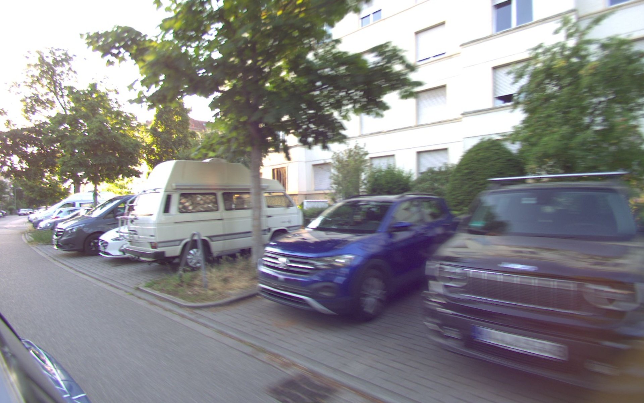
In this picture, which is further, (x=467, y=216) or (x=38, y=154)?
(x=38, y=154)

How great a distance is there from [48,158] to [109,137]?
12.1 m

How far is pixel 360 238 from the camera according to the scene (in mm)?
4351

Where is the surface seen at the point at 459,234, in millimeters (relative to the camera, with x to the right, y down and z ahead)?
(1453, 341, 3417)

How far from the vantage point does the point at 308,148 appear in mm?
7642

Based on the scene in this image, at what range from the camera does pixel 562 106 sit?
8981mm

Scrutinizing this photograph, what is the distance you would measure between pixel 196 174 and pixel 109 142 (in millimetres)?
9405

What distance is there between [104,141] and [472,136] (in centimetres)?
1597

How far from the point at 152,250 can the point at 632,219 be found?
7.47 meters

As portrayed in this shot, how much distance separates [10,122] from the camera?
22.7m

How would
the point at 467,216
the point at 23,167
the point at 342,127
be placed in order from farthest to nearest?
the point at 23,167 > the point at 342,127 > the point at 467,216

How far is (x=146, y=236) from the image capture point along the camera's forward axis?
23.1 ft

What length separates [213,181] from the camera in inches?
314

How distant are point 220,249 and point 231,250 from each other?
0.35 metres

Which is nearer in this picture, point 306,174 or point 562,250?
point 562,250

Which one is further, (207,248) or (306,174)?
(306,174)

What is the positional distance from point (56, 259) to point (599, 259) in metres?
12.5

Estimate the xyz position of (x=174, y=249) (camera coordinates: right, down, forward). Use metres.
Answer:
(-3.00, 1.01, 7.06)

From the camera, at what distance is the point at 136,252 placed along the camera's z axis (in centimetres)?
718

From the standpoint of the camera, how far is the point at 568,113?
9152mm

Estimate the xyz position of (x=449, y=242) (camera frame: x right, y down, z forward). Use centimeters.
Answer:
(130, 40, 329)

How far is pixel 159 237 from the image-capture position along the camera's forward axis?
22.4 ft

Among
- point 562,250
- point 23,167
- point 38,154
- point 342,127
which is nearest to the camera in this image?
point 562,250
